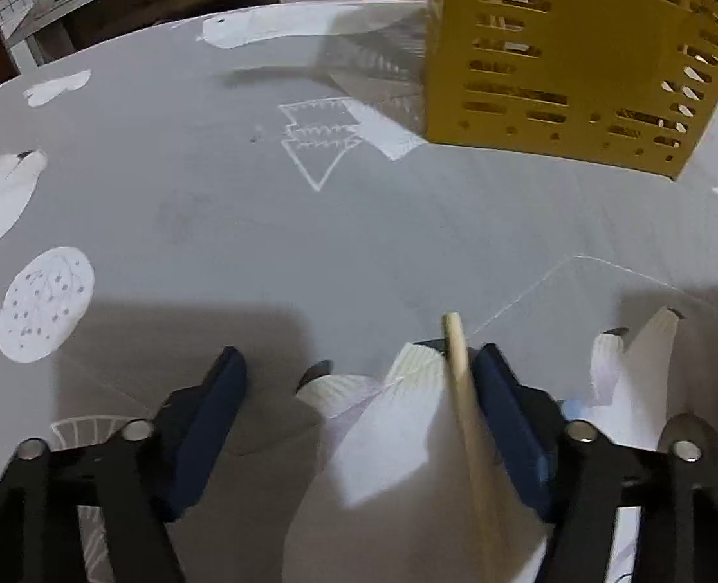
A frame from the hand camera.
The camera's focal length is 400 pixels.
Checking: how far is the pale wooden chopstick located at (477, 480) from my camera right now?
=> about 103 millimeters
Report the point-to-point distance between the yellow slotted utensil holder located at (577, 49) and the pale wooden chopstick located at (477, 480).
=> about 162 millimeters
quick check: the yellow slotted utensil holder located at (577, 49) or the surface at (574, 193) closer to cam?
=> the yellow slotted utensil holder located at (577, 49)
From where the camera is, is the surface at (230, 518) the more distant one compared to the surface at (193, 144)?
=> nope
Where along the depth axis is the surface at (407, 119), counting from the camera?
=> about 180 millimeters
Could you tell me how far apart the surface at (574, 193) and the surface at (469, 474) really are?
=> about 127 millimeters
